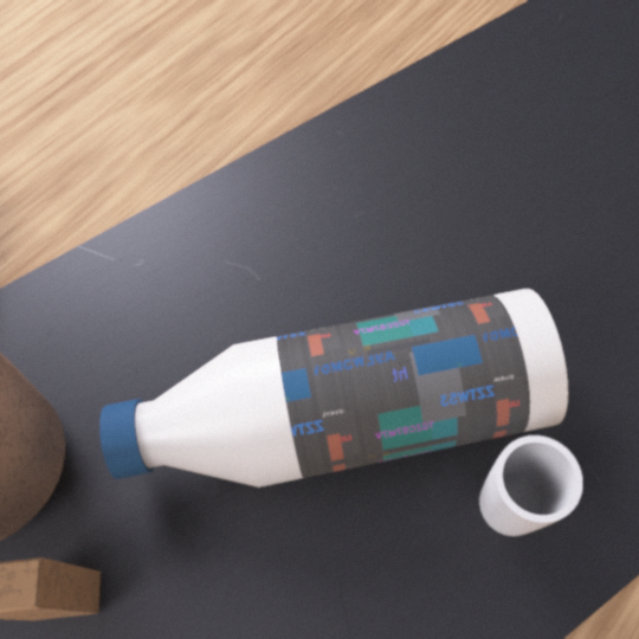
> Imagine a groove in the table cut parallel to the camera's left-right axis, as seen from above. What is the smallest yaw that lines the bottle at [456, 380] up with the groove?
10°
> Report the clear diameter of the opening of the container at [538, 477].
2.6 cm
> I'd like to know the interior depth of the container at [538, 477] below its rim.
4.6 cm
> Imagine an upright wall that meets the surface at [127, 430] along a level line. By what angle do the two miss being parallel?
85°
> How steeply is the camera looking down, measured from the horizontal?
65°
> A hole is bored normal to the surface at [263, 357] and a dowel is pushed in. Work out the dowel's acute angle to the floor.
64°
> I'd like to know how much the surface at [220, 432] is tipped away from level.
36°
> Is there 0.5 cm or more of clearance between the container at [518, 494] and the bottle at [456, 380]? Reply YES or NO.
YES
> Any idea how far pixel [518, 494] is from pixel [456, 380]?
6.7 cm
